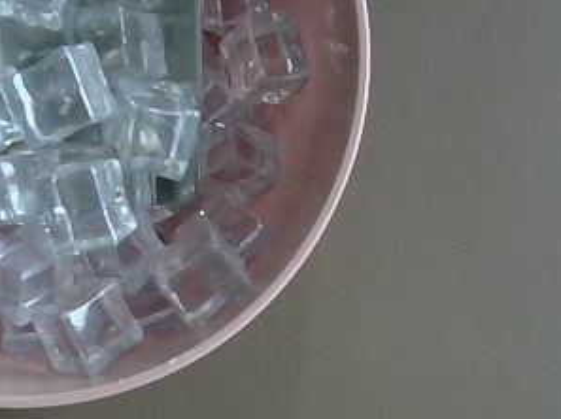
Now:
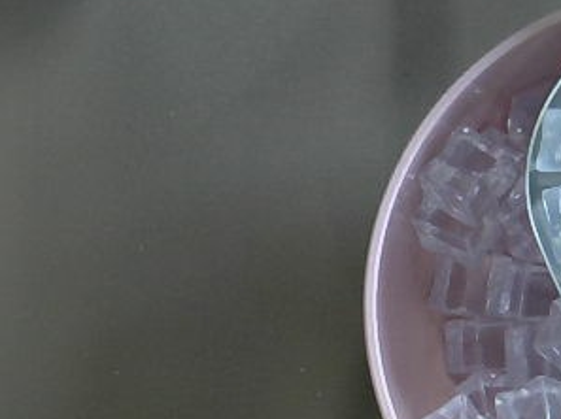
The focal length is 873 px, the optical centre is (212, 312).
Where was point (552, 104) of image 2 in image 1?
out of view
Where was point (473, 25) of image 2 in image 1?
out of view
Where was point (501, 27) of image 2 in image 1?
out of view
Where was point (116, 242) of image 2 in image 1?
out of view
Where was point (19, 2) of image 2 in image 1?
out of view
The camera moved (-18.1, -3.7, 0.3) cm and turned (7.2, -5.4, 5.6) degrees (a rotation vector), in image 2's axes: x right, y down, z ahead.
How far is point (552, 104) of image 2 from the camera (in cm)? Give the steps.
Match in image 1: out of view, so can't triangulate
Estimated depth ≈ 26.1 cm
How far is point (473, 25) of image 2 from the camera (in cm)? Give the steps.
Match in image 1: out of view, so can't triangulate
Estimated depth ≈ 36.7 cm
